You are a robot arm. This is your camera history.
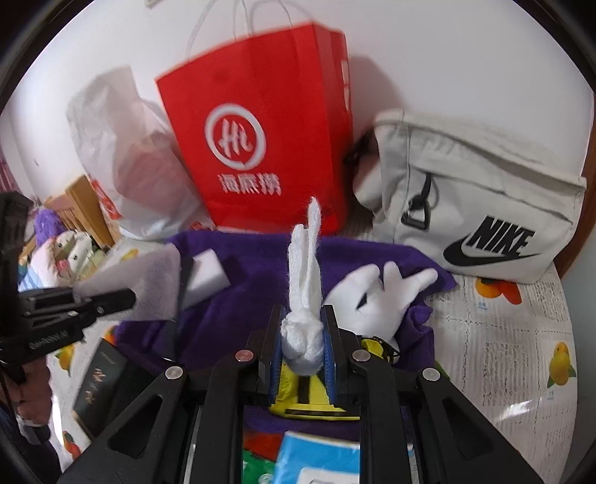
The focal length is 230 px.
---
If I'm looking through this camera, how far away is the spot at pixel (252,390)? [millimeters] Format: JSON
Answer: {"value_mm": 63}
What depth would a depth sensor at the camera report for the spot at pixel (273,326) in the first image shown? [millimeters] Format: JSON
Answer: {"value_mm": 98}
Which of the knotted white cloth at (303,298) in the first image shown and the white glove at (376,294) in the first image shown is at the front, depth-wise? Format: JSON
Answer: {"value": "knotted white cloth"}
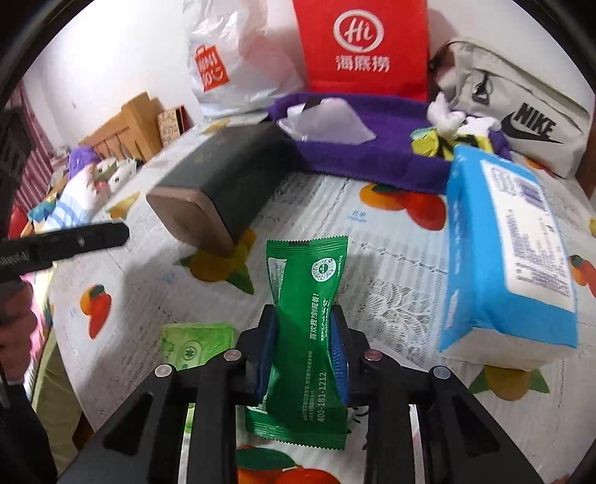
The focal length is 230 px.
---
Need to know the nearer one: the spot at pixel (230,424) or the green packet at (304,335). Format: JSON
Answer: {"value": "spot at pixel (230,424)"}
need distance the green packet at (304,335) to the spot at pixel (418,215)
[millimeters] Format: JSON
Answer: {"value_mm": 141}
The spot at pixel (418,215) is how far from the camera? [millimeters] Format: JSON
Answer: {"value_mm": 179}
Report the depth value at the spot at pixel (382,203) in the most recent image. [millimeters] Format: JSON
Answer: {"value_mm": 193}
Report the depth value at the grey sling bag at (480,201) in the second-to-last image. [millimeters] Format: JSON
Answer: {"value_mm": 181}
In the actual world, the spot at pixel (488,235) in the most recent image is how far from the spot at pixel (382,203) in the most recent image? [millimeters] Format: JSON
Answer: {"value_mm": 110}
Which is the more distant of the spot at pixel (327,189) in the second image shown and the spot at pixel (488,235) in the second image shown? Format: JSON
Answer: {"value": "spot at pixel (327,189) in the second image shown"}
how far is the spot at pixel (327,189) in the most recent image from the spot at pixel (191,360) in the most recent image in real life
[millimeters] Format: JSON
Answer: {"value_mm": 184}
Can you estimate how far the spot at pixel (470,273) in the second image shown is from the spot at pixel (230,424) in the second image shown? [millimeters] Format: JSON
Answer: {"value_mm": 119}
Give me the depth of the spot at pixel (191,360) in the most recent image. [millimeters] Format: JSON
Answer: {"value_mm": 104}
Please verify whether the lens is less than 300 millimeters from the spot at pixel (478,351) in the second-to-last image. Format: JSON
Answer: {"value": true}
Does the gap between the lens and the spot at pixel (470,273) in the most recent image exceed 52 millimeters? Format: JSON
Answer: {"value": true}
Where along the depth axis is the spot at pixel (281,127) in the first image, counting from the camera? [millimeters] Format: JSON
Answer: {"value_mm": 215}
